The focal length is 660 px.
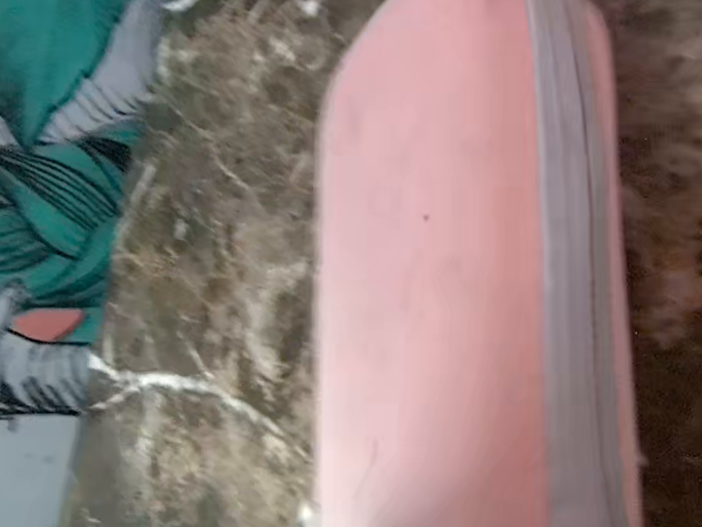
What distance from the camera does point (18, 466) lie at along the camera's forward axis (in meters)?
0.397

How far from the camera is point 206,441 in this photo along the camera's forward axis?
26.5cm

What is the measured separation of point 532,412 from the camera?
0.100m

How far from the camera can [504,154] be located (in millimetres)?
112

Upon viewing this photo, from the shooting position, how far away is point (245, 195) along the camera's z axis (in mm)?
267

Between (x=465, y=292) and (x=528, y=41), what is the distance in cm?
4.4

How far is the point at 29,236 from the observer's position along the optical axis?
1.244 feet

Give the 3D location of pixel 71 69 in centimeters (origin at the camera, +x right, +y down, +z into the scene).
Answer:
(-13.1, -8.9, 37.7)

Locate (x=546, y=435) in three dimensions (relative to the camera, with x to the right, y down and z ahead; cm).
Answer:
(3.1, 2.6, 9.9)

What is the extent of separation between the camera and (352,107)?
14.0 centimetres

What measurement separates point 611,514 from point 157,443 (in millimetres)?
231

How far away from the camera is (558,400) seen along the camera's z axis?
100 mm

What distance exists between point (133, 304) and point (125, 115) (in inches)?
4.55

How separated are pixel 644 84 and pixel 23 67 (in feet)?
1.034

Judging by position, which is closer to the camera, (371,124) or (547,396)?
(547,396)

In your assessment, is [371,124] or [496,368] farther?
[371,124]

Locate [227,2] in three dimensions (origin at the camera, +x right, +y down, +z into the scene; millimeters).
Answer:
(-46, -100, 297)

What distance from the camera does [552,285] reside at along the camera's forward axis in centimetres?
10.5

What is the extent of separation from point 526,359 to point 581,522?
2.5 centimetres
